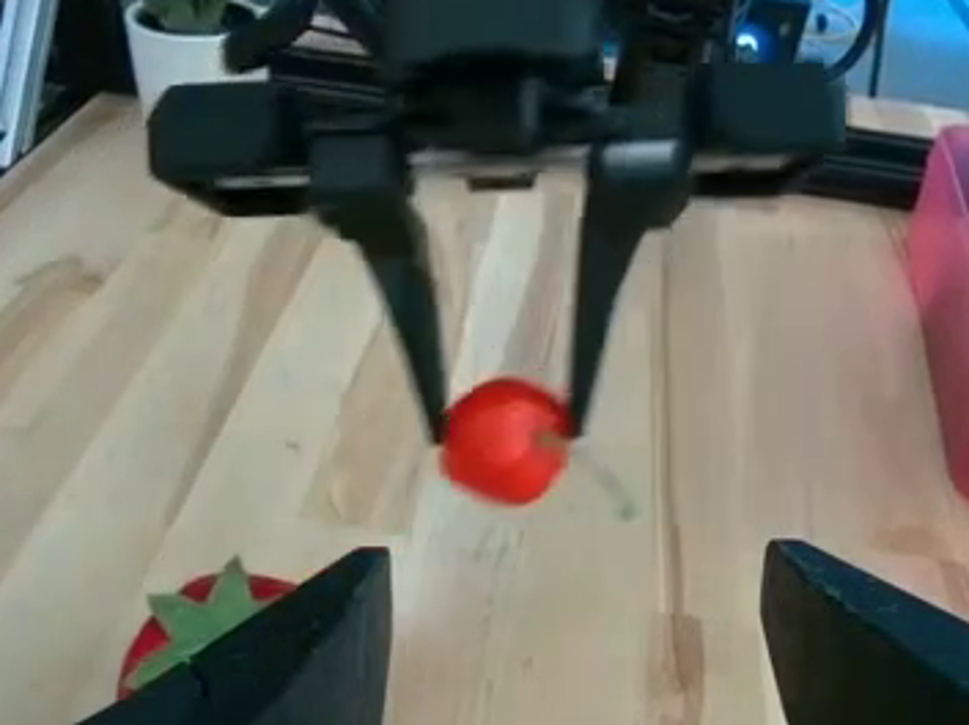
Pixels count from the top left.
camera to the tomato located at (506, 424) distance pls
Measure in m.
About 0.252 metres
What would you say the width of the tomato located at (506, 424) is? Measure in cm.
About 3.5 centimetres
